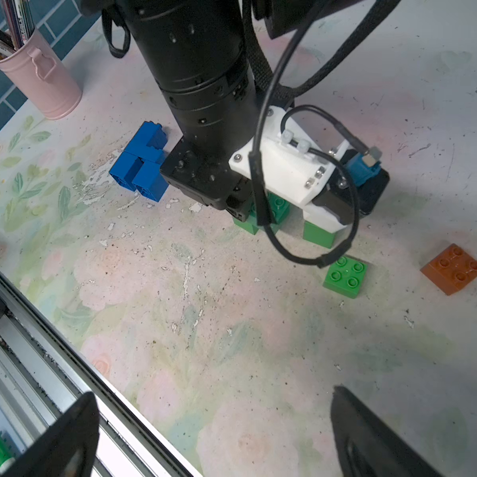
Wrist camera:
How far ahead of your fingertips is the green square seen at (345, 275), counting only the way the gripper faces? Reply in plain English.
That'd be 6.5 inches.
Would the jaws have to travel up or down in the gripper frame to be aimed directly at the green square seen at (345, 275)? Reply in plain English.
Move down.
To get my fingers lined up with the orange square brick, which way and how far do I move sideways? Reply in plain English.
Looks like 8.8 inches right.
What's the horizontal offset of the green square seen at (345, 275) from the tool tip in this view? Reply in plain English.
Best guess: 5.3 inches right.
